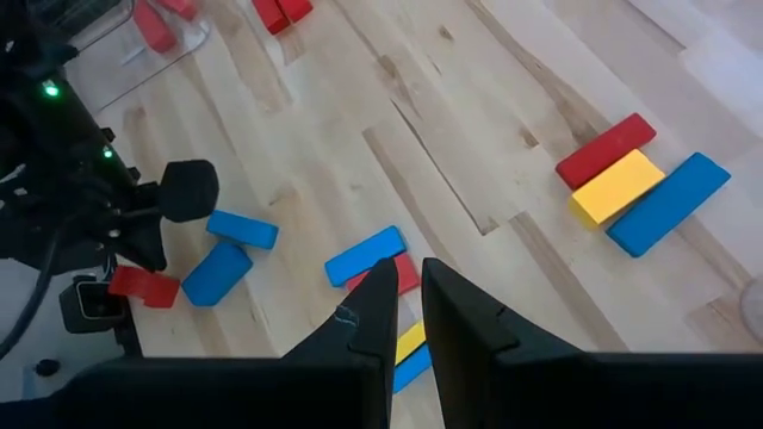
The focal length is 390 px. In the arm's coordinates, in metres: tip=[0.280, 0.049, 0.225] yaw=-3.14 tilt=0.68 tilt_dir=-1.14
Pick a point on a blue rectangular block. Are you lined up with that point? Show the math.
Blue rectangular block: pixel (383, 246)
Where the gripper would land if lowered vertically: (483, 300)
Error right in the picture ~ -0.083 m
Error up in the picture ~ 0.048 m
Picture right, in the arm's axes = (cos(yaw), sin(yaw)) = (cos(-3.14), sin(-3.14)) = (-1.000, -0.002)
Picture up, in the arm's axes = (-sin(yaw), cos(yaw)) = (0.002, -1.000)
Move = error right * picture right + error up * picture up = -0.083 * (-1.000, -0.002) + 0.048 * (0.002, -1.000) = (0.083, -0.048) m
Goal = tip + move = (0.280, 0.049) + (0.083, -0.048) = (0.363, 0.001) m
Length of the move = sqrt(0.083**2 + (-0.048)**2) = 0.096 m
Lined up (within 0.02 m)? 0.096 >= 0.02, so no
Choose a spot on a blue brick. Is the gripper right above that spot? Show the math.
Blue brick: pixel (229, 225)
Where the gripper would land if lowered vertically: (483, 300)
Error right in the picture ~ -0.247 m
Error up in the picture ~ 0.076 m
Picture right, in the arm's axes = (cos(yaw), sin(yaw)) = (cos(-3.14), sin(-3.14)) = (-1.000, -0.002)
Picture up, in the arm's axes = (-sin(yaw), cos(yaw)) = (0.002, -1.000)
Move = error right * picture right + error up * picture up = -0.247 * (-1.000, -0.002) + 0.076 * (0.002, -1.000) = (0.247, -0.076) m
Goal = tip + move = (0.280, 0.049) + (0.247, -0.076) = (0.527, -0.027) m
Length of the move = sqrt(0.247**2 + (-0.076)**2) = 0.258 m
Lined up (within 0.02 m)? 0.258 >= 0.02, so no
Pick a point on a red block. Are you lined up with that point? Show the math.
Red block: pixel (632, 132)
Where the gripper would land if lowered vertically: (483, 300)
Error right in the picture ~ 0.127 m
Error up in the picture ~ 0.132 m
Picture right, in the arm's axes = (cos(yaw), sin(yaw)) = (cos(-3.14), sin(-3.14)) = (-1.000, -0.002)
Picture up, in the arm's axes = (-sin(yaw), cos(yaw)) = (0.002, -1.000)
Move = error right * picture right + error up * picture up = 0.127 * (-1.000, -0.002) + 0.132 * (0.002, -1.000) = (-0.127, -0.132) m
Goal = tip + move = (0.280, 0.049) + (-0.127, -0.132) = (0.153, -0.083) m
Length of the move = sqrt((-0.127)**2 + (-0.132)**2) = 0.183 m
Lined up (within 0.02 m)? 0.183 >= 0.02, so no
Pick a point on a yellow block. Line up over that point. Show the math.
Yellow block: pixel (613, 190)
Where the gripper would land if lowered vertically: (483, 300)
Error right in the picture ~ 0.103 m
Error up in the picture ~ 0.080 m
Picture right, in the arm's axes = (cos(yaw), sin(yaw)) = (cos(-3.14), sin(-3.14)) = (-1.000, -0.002)
Picture up, in the arm's axes = (-sin(yaw), cos(yaw)) = (0.002, -1.000)
Move = error right * picture right + error up * picture up = 0.103 * (-1.000, -0.002) + 0.080 * (0.002, -1.000) = (-0.103, -0.080) m
Goal = tip + move = (0.280, 0.049) + (-0.103, -0.080) = (0.177, -0.031) m
Length of the move = sqrt((-0.103)**2 + (-0.080)**2) = 0.130 m
Lined up to begin with (within 0.02 m)? 0.130 >= 0.02, so no
